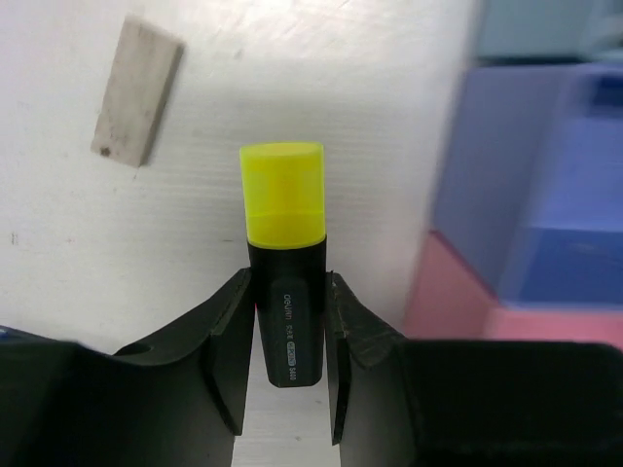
| depth to the spot at (23,236) | 180mm |
| deeper of the spot at (200,90) and the spot at (351,210) | the spot at (351,210) |
| the spot at (34,318) z-depth | 200mm |
| the spot at (173,53) vs the spot at (331,170) nearer | the spot at (173,53) |
| lens-to-spot at (300,363) distance | 152mm |
